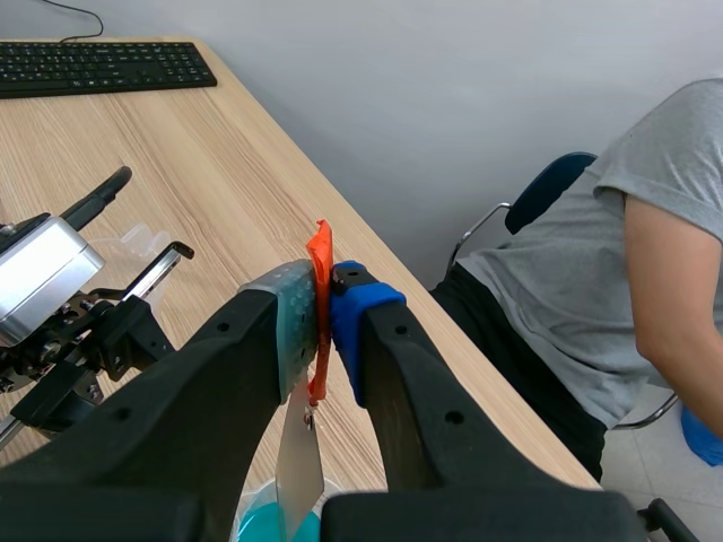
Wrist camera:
What is the depth value of the surface at (x=460, y=250)?
Answer: Its depth is about 1031 mm.
Tell me whether the surface at (x=490, y=189) is closer to the camera than the surface at (x=76, y=94).
Answer: No
How much distance separates the camera from the surface at (x=83, y=364)?
Answer: 212 mm from the camera.
Give me the range from the camera to the surface at (x=53, y=158).
Answer: I'd say 549 mm.
Depth reading at the surface at (x=72, y=182)?
Answer: About 535 mm from the camera.
Along the viewing direction, how far away is the surface at (x=350, y=110)?
Answer: Around 905 mm.
In three-dimensional space, how far apart are the surface at (x=490, y=189) and the surface at (x=83, y=364)?
Answer: approx 935 mm
How far is the surface at (x=53, y=158) to the surface at (x=460, y=250)?
Answer: ~783 mm
